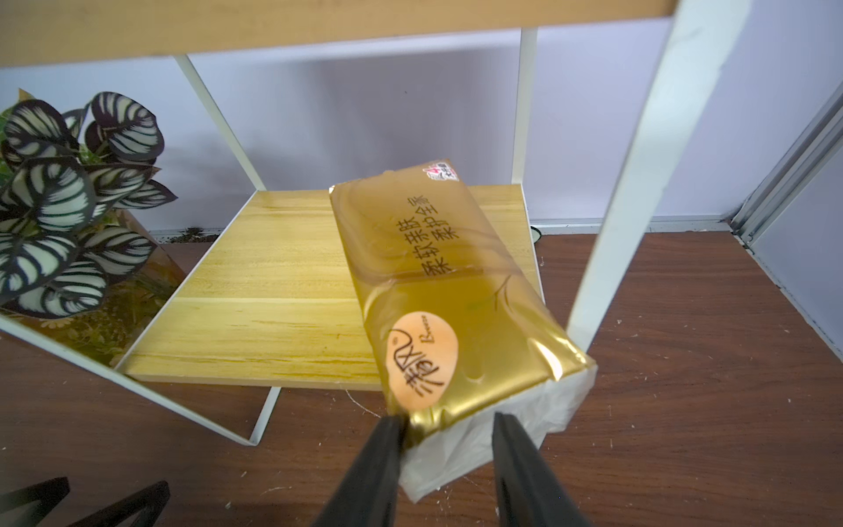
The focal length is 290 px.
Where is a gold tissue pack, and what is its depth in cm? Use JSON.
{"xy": [475, 354], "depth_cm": 9.6}
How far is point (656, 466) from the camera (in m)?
0.28
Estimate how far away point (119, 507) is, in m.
0.20
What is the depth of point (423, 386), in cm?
9.0
